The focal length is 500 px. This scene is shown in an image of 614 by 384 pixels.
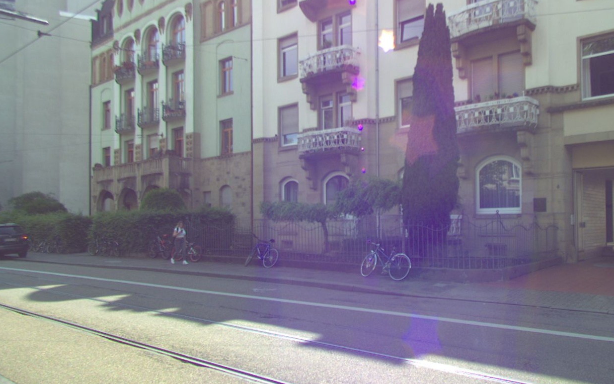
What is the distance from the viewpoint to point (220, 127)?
2967cm

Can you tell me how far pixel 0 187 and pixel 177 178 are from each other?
43070 mm

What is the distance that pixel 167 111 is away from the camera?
3139 cm

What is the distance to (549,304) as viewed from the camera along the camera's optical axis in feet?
29.9

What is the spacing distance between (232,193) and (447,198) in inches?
676

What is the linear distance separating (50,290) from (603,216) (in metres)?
19.5

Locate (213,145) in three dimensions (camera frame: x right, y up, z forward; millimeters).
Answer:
(-5322, 2593, 29712)

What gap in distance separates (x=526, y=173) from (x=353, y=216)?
6238 millimetres

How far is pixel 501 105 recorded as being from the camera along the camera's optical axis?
16.0 metres

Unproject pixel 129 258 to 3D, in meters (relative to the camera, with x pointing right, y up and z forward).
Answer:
(-8.03, -2.96, 23.60)

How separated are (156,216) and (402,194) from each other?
12690 millimetres

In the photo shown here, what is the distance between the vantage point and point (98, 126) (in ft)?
133

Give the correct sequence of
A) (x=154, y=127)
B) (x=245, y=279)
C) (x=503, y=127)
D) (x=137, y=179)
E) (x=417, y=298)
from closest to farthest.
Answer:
(x=417, y=298)
(x=245, y=279)
(x=503, y=127)
(x=137, y=179)
(x=154, y=127)

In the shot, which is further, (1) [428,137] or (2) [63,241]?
(2) [63,241]

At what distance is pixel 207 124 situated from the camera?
30269 mm

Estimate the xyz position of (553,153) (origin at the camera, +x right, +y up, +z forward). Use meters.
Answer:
(8.19, 1.26, 15.77)

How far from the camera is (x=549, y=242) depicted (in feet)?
49.2

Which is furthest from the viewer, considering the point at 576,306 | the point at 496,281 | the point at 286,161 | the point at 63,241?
the point at 63,241

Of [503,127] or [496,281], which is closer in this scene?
[496,281]

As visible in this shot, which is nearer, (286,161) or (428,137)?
(428,137)

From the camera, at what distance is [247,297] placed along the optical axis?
10.7 m

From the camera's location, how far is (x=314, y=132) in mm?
21879

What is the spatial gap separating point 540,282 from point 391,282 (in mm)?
3661
